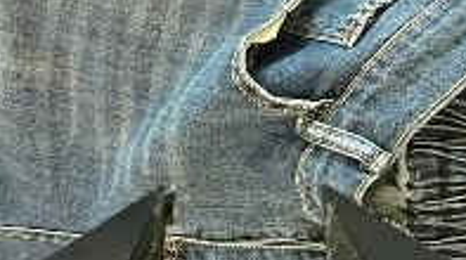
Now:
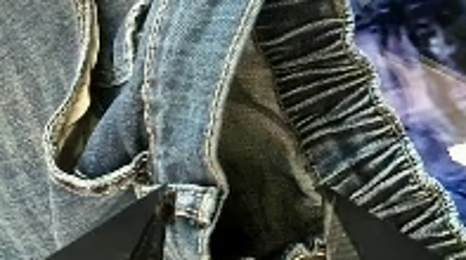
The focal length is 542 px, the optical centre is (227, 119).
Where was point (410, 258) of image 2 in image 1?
on the gripper
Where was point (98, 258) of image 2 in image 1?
on the gripper
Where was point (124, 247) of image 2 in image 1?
on the gripper
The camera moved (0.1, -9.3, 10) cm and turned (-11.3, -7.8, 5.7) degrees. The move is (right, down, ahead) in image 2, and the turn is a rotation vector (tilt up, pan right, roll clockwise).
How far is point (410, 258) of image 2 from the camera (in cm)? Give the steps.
In image 1: it moves with the camera, so can't triangulate
Depth by eye ~ 13.6 cm
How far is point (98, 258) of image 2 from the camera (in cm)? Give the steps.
In image 1: it moves with the camera, so can't triangulate
Depth by eye ~ 13.6 cm
